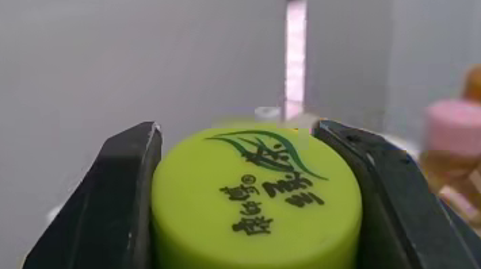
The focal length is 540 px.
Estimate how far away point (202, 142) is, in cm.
8.7
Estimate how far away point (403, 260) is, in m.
0.062
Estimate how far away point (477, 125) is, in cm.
24.2
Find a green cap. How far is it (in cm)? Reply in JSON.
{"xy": [258, 203], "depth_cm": 7.4}
